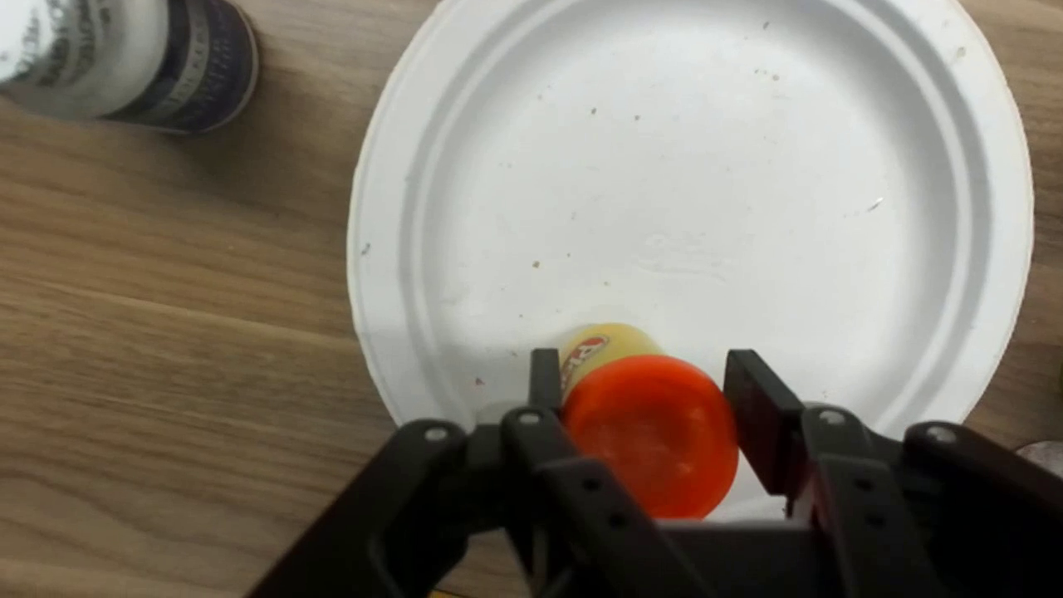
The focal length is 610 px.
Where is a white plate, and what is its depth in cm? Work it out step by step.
Location: (721, 173)
Edges: (350, 218), (1031, 218)
Size in the image = 1031 - 350 = 681 px
Actual size ~ 21.5 cm
Distance = focal length * actual size / size in the image = 610 * 21.5 / 681 = 19.3 cm
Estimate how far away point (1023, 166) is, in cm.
19.1
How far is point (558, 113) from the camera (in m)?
0.199
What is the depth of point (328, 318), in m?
0.209
